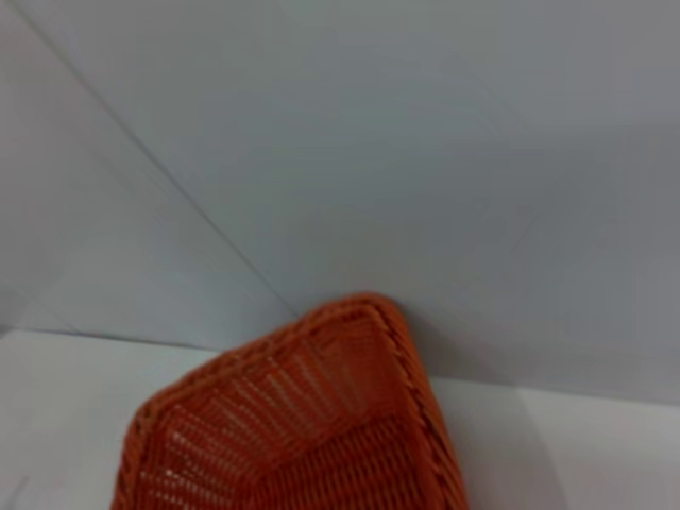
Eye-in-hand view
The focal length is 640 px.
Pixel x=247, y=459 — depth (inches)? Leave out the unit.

20.1

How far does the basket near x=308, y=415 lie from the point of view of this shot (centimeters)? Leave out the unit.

50.2

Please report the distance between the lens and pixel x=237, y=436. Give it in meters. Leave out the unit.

0.504

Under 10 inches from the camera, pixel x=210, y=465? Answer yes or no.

No.

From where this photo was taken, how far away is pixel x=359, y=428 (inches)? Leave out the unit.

19.6

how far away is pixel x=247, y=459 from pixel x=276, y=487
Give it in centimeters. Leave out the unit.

3.2

